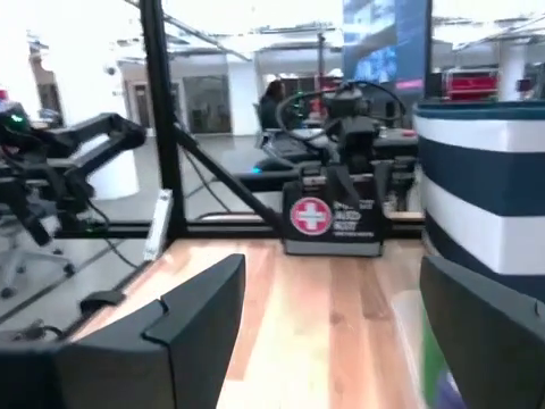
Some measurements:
Q1. From the camera's point of view, which is nearer: the surface at 277,359 or the surface at 86,166?
Options: the surface at 277,359 | the surface at 86,166
A1. the surface at 277,359

Q2. What's the depth of the surface at 538,373 in this frame?
Options: 4 centimeters | 6 centimeters | 1 centimeter | 2 centimeters
A2. 6 centimeters

Q3. Compared with the surface at 259,344, is the surface at 514,368 closer to the camera?
Options: Yes | No
A3. Yes

